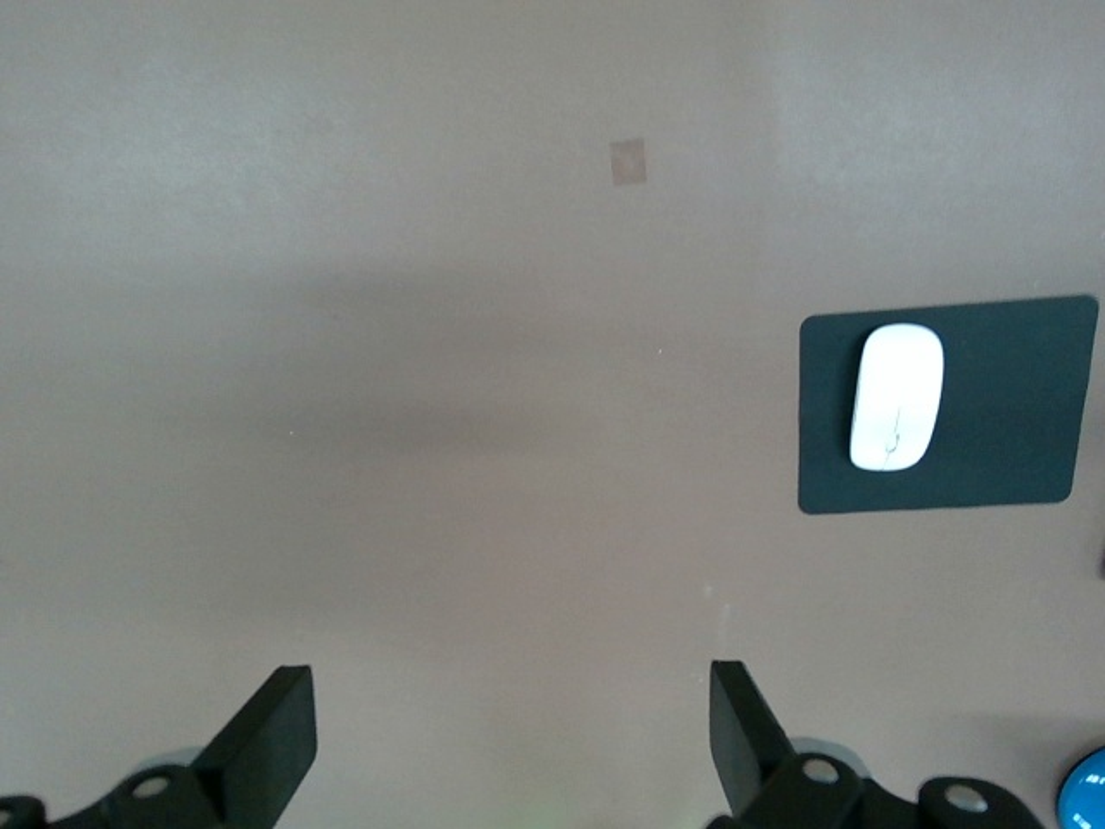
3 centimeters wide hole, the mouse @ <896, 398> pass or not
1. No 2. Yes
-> 1
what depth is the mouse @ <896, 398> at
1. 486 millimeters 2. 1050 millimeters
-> 1
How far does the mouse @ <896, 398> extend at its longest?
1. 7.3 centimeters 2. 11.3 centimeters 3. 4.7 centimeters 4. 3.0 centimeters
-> 2
